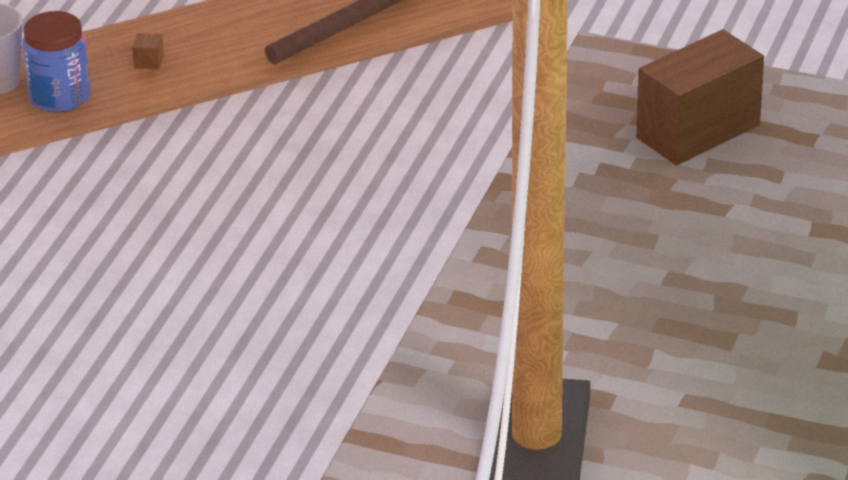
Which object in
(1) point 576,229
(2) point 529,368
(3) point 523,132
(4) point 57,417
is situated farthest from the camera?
(4) point 57,417

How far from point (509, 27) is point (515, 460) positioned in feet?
6.81

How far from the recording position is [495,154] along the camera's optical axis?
3.57 meters

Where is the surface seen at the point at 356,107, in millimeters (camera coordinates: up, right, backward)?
(156, -80, -3647)

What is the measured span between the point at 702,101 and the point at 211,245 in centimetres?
153.6

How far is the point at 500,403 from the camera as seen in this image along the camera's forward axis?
4.770ft

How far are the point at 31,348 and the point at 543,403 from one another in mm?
1653

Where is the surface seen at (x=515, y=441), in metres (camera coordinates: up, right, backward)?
(-0.114, 0.052, -1.748)

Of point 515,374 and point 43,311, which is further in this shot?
point 43,311

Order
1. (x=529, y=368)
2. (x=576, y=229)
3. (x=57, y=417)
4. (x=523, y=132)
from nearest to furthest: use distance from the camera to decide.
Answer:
(x=523, y=132) < (x=529, y=368) < (x=576, y=229) < (x=57, y=417)

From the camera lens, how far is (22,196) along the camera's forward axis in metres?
3.52

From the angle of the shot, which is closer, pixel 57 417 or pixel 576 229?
pixel 576 229

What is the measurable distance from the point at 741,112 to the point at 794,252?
12.8 cm

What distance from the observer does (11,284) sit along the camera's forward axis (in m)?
3.39

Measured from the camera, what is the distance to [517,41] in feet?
5.19

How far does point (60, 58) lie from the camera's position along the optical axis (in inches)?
140.68

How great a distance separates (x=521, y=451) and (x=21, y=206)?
6.041 ft

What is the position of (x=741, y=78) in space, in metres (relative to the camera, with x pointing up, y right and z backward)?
(0.103, 0.203, -1.977)

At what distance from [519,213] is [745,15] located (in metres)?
2.31

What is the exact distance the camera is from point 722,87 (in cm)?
196.9

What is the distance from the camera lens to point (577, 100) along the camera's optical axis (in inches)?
80.29

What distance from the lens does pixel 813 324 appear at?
1.85 m
